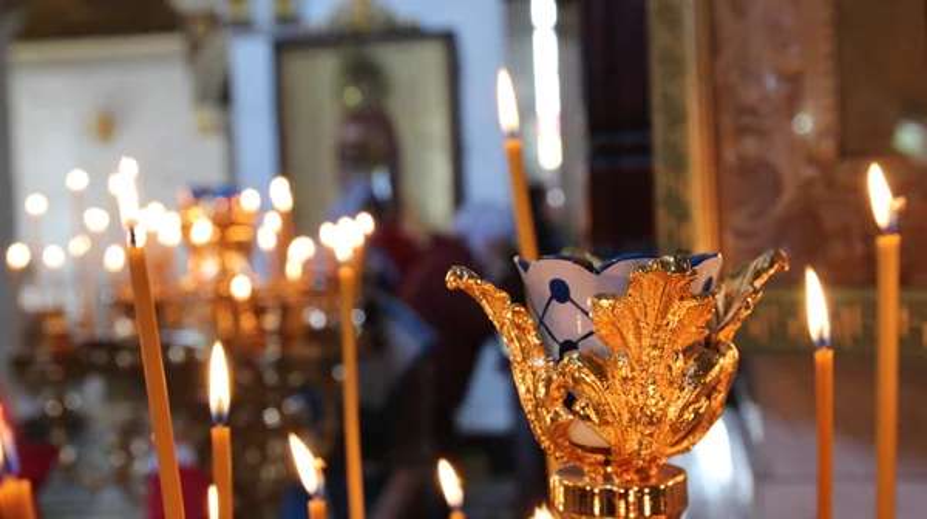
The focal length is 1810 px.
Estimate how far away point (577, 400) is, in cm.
66.1
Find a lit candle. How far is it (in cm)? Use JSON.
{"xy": [516, 167], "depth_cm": 75.3}
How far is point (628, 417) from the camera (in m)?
0.65
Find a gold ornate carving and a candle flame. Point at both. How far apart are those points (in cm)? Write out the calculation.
Gold ornate carving: at (632, 376), depth ~ 65.0 cm
Candle flame: at (816, 309), depth ~ 67.3 cm
Difference across the image ~ 7.4 cm
Depth difference = 67.3 - 65.0 = 2.3 cm
Distance = sqrt(difference across the image**2 + depth difference**2) = sqrt(7.4**2 + 2.3**2) = 7.7 cm
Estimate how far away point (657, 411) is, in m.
0.65
